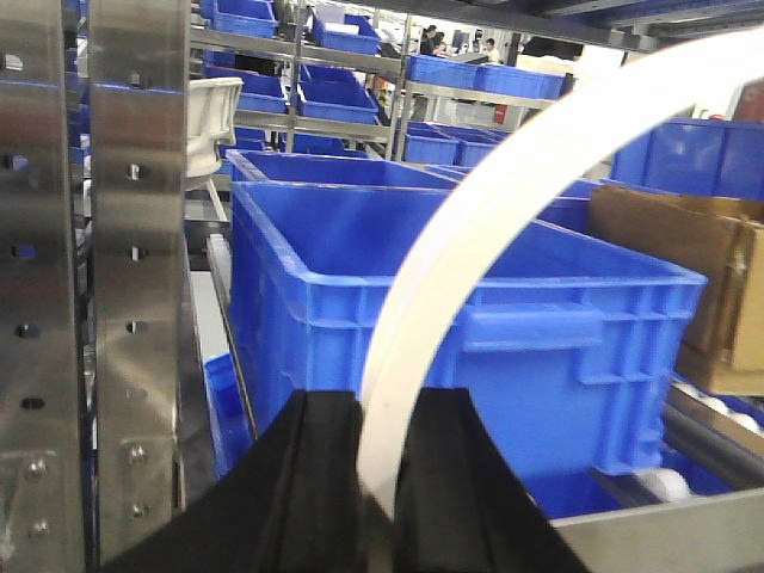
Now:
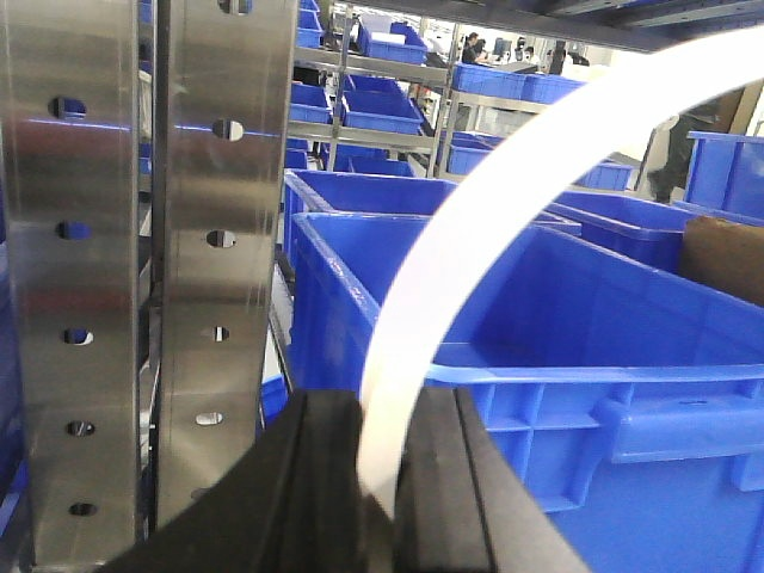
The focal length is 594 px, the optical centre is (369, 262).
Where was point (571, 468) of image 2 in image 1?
[436, 359]
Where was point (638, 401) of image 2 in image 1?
[486, 304]
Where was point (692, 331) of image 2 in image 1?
[568, 270]
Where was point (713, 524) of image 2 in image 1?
[560, 410]
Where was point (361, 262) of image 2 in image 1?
[296, 226]
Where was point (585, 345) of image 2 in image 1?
hidden
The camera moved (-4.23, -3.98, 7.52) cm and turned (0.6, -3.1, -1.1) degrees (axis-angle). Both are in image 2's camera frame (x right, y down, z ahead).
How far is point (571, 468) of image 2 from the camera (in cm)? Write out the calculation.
Match in image 1: (436, 359)
Lens distortion: small
Without the rotation = (436, 359) rotated by (-0.6, 3.1, 1.1) degrees = (467, 368)
Shift in x = 467 - 571 = -104 px
Pixels from centre = 467 - 369 = 98 px
Depth = (focal length × move right - pixels from centre × move ahead) / shift = (594 × (-4.23) - 98 × 7.52) / (-104) = (-2512.62 - 736.96) / (-104) = -3249.58 / (-104) = 31.2 cm
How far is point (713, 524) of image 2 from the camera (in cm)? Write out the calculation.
Match in image 1: (560, 410)
Lens distortion: small
Without the rotation = (560, 410) rotated by (-0.6, 3.1, 1.1) degrees = (594, 424)
Shift in x = 594 - 713 = -119 px
Pixels from centre = 594 - 369 = 225 px
Depth = (focal length × move right - pixels from centre × move ahead) / shift = (594 × (-4.23) - 225 × 7.52) / (-119) = (-2512.62 - 1692) / (-119) = -4204.62 / (-119) = 35.3 cm
